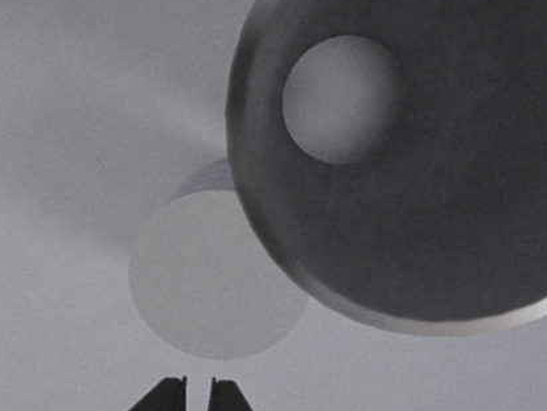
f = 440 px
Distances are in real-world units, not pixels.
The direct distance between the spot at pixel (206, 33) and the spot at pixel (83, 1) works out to 4.6cm.
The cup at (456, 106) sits 13.6cm from the camera.
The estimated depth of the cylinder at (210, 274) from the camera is 13.5cm.
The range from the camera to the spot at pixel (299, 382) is 20.3cm.
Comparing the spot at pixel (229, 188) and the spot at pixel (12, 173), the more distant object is the spot at pixel (12, 173).
